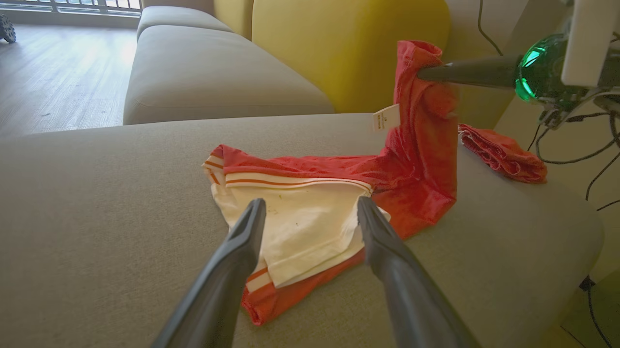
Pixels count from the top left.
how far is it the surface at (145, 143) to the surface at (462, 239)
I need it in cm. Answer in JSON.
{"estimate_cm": 43.0}
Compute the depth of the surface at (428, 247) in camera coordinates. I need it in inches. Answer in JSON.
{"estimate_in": 10.3}
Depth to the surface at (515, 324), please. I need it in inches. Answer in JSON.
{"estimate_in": 9.2}
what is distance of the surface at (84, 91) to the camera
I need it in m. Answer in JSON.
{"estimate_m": 1.251}
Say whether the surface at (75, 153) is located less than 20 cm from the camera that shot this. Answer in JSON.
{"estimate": false}
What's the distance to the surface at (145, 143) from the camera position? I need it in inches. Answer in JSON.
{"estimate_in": 12.5}
